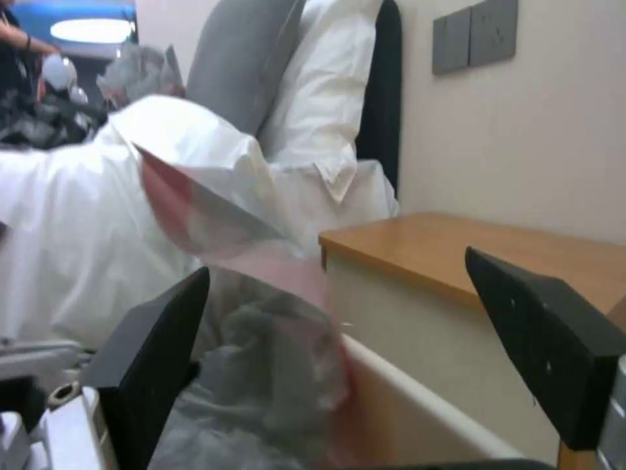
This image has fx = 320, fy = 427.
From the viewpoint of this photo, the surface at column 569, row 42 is 51 cm away.
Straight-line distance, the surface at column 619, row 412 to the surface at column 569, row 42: 62 cm.
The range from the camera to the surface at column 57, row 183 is 40 cm.
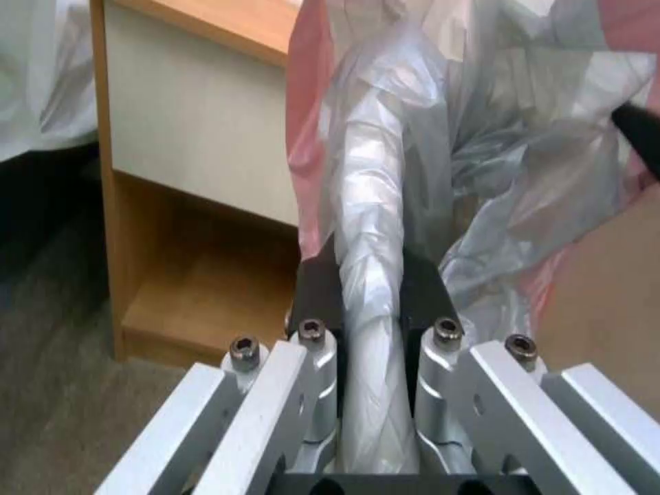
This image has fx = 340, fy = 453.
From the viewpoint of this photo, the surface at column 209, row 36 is 34 cm away.
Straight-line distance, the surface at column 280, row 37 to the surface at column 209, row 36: 9 cm.
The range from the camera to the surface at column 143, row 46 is 36 cm.
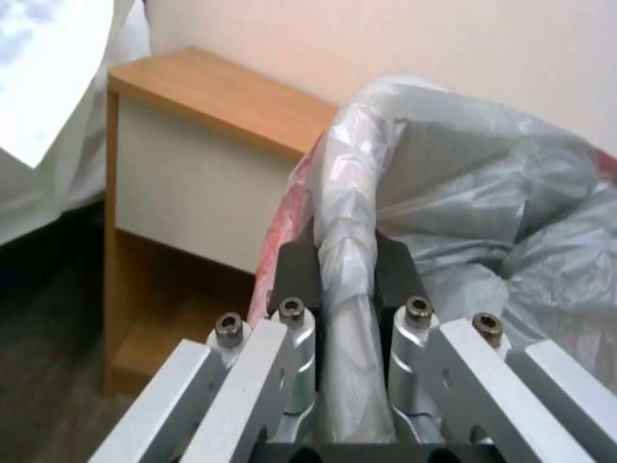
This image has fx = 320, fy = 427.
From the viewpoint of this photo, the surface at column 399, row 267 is 11 cm away.
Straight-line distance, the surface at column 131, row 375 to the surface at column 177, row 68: 40 cm.
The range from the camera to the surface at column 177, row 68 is 49 cm.
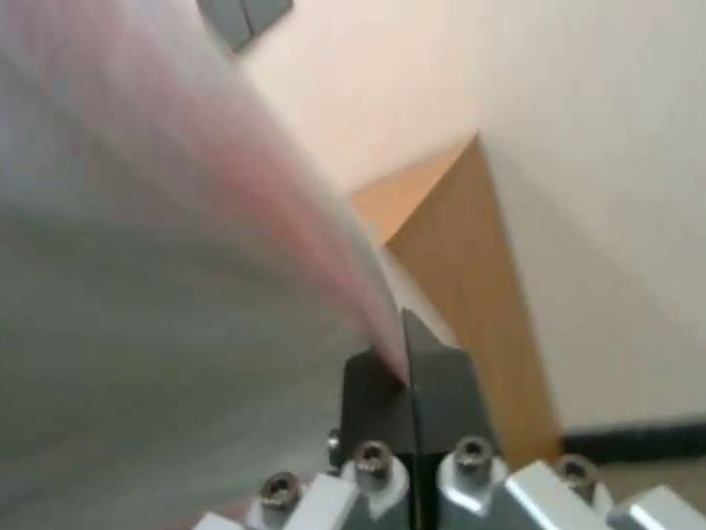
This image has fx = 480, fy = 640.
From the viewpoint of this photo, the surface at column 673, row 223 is 58 cm away.
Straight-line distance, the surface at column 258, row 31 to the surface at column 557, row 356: 61 cm.
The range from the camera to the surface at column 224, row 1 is 80 cm.
